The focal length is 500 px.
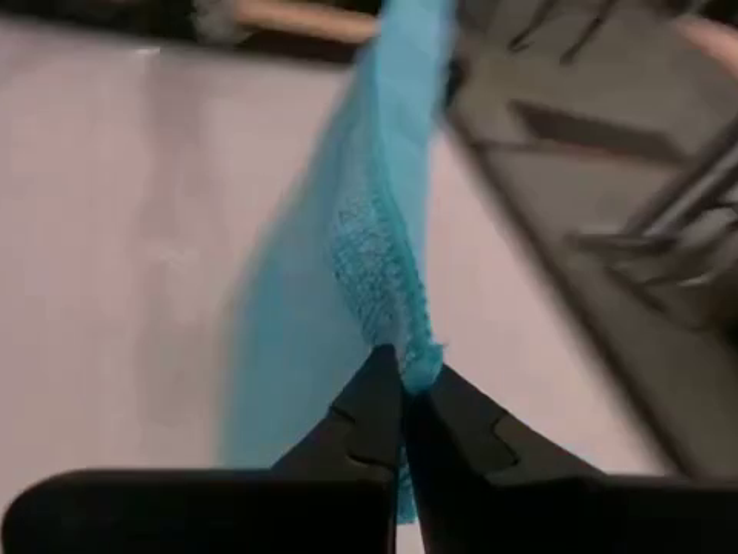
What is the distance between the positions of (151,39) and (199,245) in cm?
34.6

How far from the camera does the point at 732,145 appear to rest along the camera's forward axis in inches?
76.90

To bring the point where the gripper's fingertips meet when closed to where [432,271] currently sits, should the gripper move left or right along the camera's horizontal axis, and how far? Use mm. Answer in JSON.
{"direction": "right", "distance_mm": 59}

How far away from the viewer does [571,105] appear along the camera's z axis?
317.8cm

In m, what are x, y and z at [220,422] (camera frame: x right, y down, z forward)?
(-0.106, 0.104, 0.352)

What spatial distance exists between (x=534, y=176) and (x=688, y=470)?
86.60 inches

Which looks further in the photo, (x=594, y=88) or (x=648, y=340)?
(x=594, y=88)

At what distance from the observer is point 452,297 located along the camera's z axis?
514 millimetres

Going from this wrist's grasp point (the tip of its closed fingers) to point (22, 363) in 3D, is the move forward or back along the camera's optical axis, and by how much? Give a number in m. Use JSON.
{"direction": "forward", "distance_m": 0.220}

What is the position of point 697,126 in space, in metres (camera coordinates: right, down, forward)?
(2.399, -1.096, 3.649)

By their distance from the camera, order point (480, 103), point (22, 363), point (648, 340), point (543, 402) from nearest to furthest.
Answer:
1. point (22, 363)
2. point (543, 402)
3. point (648, 340)
4. point (480, 103)

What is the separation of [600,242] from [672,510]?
2.499 m

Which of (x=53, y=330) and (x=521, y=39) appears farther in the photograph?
(x=521, y=39)

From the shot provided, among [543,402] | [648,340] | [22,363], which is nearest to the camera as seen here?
[22,363]

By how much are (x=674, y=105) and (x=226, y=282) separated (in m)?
4.375

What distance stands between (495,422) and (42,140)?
52.5cm

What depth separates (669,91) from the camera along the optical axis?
12.804ft

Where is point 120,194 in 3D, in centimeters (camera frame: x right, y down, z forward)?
(-22.7, -7.5, 44.8)

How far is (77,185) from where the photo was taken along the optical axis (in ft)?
1.440

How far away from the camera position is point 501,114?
9.188ft

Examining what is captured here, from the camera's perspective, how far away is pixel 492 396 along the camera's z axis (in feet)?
1.479

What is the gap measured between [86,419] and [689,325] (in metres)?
2.375

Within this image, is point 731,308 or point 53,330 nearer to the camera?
point 53,330

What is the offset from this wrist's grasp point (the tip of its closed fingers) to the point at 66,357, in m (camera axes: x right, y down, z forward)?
(-0.221, 0.038, 0.233)

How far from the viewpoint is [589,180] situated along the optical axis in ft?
8.611

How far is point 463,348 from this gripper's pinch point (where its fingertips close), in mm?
378

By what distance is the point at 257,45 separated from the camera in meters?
0.681
